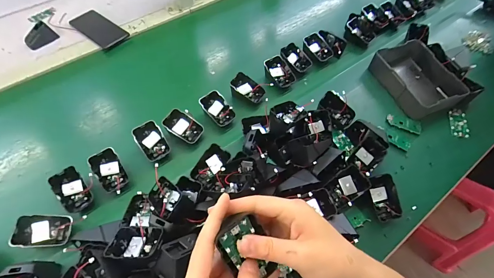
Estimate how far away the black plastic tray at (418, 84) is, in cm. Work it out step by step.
Edges: (386, 47), (439, 111)
Physical size: about 16.9 cm
Size in pixels = sqrt((439 - 386)^2 + (111 - 47)^2) = 83 px
Focal length: about 270 px
Distance from the camera = focal length * physical size / size in pixels = 270 * 16.9 / 83 = 55.0 cm
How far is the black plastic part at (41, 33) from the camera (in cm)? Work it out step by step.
Edges: (49, 26), (29, 48)
Physical size: about 7.0 cm
Size in pixels = sqrt((49 - 29)^2 + (48 - 26)^2) = 30 px
Distance from the camera = focal length * physical size / size in pixels = 270 * 7.0 / 30 = 63.0 cm
